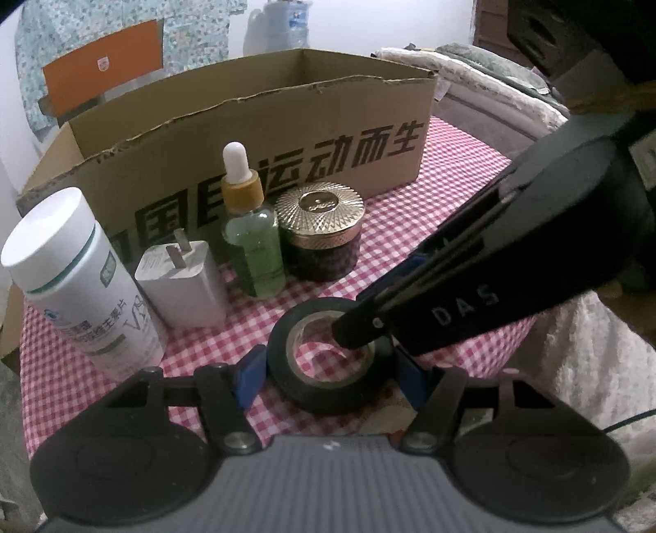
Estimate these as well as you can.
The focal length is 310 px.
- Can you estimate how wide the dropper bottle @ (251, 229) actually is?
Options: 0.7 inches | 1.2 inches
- 1.2 inches
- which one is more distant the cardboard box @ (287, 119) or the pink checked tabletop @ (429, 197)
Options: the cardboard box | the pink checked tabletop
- the pink checked tabletop
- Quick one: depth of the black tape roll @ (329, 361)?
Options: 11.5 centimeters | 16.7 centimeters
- 16.7 centimeters
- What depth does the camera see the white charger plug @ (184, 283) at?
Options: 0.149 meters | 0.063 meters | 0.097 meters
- 0.149 meters
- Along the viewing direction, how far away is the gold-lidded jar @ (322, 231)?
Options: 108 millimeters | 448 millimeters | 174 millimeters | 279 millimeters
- 174 millimeters
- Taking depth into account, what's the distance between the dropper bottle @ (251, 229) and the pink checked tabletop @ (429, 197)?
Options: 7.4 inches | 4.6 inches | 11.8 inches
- 7.4 inches
